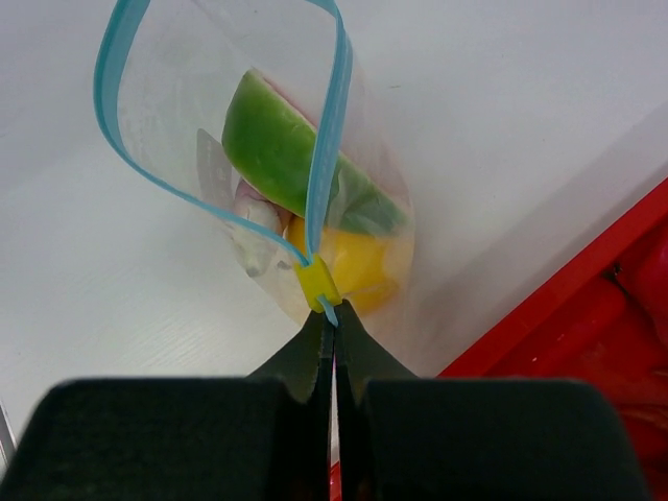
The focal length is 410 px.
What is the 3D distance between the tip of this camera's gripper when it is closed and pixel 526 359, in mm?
155

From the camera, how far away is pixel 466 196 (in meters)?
0.311

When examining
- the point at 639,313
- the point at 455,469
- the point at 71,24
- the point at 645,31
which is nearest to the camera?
the point at 455,469

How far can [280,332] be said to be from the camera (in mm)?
295

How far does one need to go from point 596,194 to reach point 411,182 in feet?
0.448

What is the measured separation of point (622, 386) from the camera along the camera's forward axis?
254mm

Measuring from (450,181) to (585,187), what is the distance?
0.326ft

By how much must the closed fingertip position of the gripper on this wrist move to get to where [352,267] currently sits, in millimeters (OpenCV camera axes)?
(9, -13, 70)

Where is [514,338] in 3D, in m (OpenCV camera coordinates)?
(0.088, 0.042, 0.204)

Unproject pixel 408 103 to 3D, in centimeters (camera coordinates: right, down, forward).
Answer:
(5.9, -12.7, 34.1)

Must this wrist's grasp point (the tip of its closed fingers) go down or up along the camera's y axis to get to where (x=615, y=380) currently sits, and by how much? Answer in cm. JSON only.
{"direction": "down", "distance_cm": 6.0}

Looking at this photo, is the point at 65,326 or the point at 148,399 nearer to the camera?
the point at 148,399

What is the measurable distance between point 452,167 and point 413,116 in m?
0.056

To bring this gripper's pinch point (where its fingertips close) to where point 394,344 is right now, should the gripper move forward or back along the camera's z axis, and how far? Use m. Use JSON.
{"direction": "forward", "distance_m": 0.135}

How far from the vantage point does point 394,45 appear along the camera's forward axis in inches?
14.19

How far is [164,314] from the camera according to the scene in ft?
1.010

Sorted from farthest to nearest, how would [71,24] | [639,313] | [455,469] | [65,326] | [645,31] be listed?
[71,24] > [645,31] > [65,326] > [639,313] > [455,469]

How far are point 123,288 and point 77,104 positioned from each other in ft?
0.628

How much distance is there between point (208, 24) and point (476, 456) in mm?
452

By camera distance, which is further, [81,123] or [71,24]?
[71,24]

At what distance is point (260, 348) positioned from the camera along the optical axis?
293mm

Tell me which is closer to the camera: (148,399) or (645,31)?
(148,399)

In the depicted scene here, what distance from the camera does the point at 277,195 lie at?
0.203 meters

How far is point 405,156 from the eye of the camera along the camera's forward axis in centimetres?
32.7

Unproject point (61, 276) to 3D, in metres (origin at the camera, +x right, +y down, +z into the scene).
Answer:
(-0.224, 0.017, 0.327)

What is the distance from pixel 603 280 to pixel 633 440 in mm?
96

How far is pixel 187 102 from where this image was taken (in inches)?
14.38
